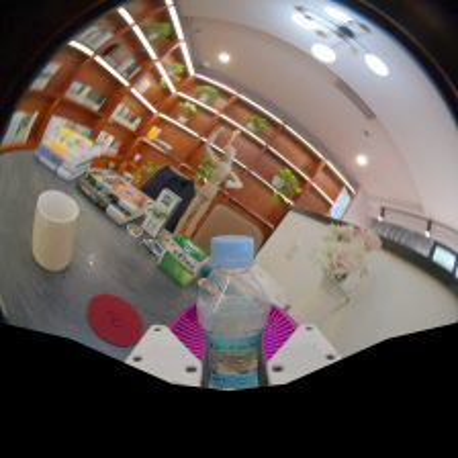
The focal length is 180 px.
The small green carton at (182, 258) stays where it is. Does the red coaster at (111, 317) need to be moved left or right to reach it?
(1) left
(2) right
2

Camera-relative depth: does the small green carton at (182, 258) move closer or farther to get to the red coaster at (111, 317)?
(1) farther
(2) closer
2

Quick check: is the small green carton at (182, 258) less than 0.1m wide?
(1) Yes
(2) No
1

